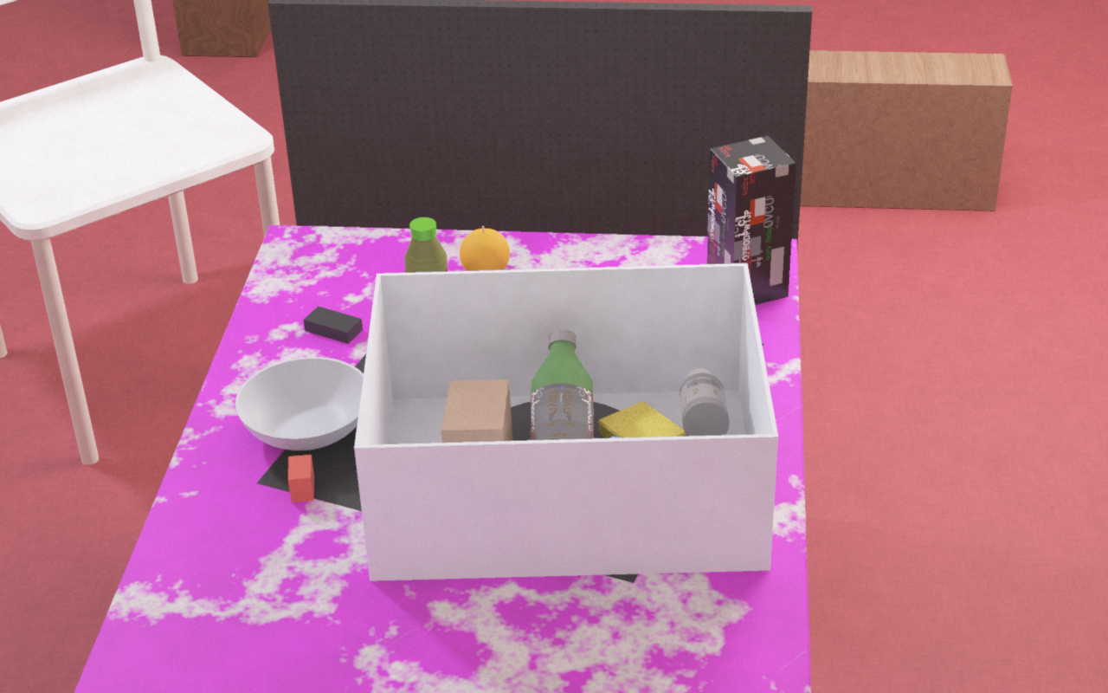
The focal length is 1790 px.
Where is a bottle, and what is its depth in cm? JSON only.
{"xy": [703, 404], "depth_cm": 184.1}
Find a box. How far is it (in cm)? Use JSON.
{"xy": [753, 213], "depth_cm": 209.3}
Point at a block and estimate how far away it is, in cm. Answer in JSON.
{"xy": [332, 325], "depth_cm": 213.2}
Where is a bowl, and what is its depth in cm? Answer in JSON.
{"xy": [301, 403], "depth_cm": 202.7}
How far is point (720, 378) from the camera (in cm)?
202.0
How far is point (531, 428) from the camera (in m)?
1.861
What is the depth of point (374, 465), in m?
1.708
